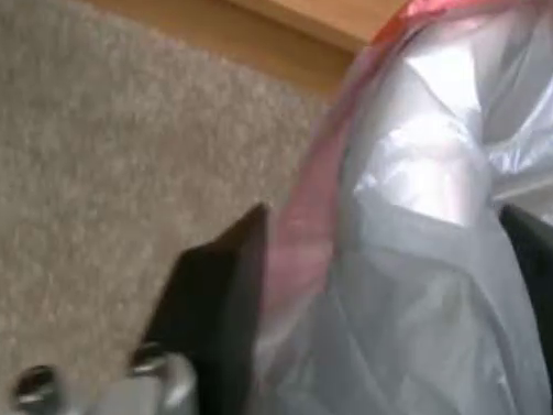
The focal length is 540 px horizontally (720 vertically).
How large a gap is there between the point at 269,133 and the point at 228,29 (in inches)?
2.66

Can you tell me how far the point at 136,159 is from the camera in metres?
0.40

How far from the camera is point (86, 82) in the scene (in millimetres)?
415

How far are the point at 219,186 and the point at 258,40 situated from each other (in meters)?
0.09

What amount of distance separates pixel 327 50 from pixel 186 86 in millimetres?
111

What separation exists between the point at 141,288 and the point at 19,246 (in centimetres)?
7.7

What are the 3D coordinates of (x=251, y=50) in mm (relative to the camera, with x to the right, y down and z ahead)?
(-19, -92, 431)

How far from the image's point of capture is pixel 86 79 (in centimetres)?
41.6

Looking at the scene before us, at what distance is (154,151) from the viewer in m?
0.40

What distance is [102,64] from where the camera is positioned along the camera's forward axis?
1.389 ft

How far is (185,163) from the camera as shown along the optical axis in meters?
0.41

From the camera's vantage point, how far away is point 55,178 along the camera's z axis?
0.38 meters

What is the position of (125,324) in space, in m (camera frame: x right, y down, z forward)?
(-0.095, 0.056, 0.352)

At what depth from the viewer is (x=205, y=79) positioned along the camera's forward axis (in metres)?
0.43

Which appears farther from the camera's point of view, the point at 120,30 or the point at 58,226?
the point at 120,30
